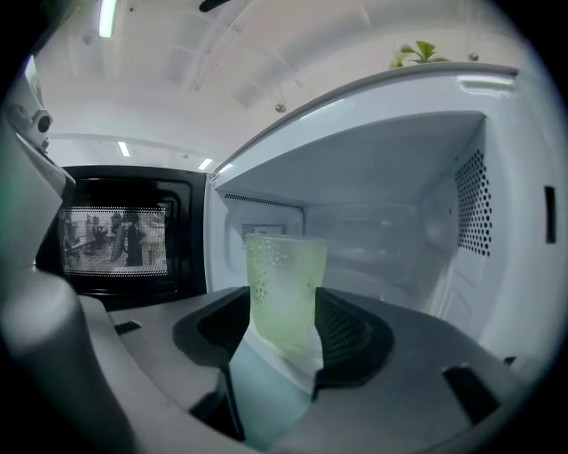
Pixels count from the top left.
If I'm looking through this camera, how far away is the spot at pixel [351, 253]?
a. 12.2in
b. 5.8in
a

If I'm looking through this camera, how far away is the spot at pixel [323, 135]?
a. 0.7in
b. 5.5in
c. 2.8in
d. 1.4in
c

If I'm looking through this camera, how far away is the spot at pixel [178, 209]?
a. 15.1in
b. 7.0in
b

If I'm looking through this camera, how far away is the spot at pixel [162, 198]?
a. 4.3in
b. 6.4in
b

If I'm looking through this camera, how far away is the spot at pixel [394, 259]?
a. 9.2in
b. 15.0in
a

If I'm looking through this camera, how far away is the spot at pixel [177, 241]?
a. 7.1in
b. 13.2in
a

